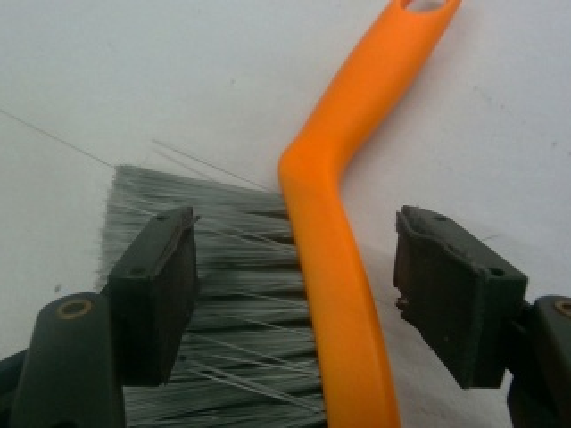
(1) The orange handle at column 348, row 302 and the bristles at column 232, row 302: distance?
Solution: approx. 30 millimeters
(2) Which is at less depth: point column 22, row 273 or the orange handle at column 348, row 302?
Solution: the orange handle at column 348, row 302
(3) Can you tell how far the bristles at column 232, row 302 is from the camera?
Solution: approx. 100 millimeters
(4) hey which is further back, point column 100, row 86 or point column 70, row 218
Solution: point column 100, row 86
(5) For this image, is the camera closer to point column 361, row 248 or not, when compared with point column 193, row 122?
Solution: yep
